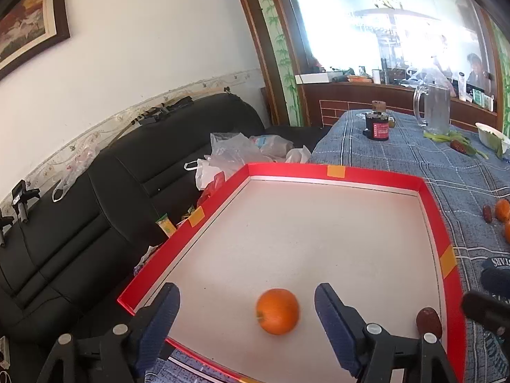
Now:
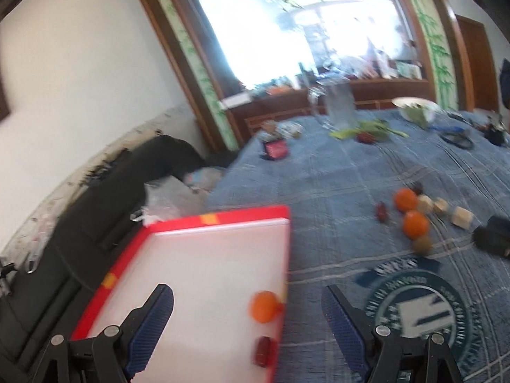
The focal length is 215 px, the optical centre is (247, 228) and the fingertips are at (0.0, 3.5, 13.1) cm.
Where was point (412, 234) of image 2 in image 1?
out of view
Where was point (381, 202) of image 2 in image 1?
[487, 205]
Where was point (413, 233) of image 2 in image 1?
out of view
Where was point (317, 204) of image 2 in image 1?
[433, 189]
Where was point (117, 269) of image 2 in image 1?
[208, 202]
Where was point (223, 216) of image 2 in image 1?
[350, 173]
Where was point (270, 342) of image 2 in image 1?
[436, 313]
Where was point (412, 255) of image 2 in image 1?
out of view
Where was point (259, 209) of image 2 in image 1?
[392, 175]
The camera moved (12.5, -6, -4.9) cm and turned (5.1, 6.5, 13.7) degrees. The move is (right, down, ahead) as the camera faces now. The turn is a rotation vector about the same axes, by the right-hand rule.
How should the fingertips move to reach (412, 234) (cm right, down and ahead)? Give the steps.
Match in image 1: out of view, so can't triangulate
Estimated depth ≈ 18.4 cm
Right of the camera ≈ 18.0 cm
Down from the camera ≈ 0.6 cm
From the fingertips = (right, down, depth) - fingertips = (18.0, 0.6, 18.4) - (0.0, 3.5, 13.1) = (18.0, -2.9, 5.3) cm
Between the fingers? no
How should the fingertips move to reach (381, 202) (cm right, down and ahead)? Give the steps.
Match in image 1: (487, 205)
Lens distortion: too large to triangulate
Estimated depth ≈ 24.0 cm
Right of the camera ≈ 17.6 cm
Down from the camera ≈ -3.3 cm
From the fingertips = (right, down, depth) - fingertips = (17.6, -3.3, 24.0) - (0.0, 3.5, 13.1) = (17.6, -6.8, 10.9) cm
Between the fingers? no
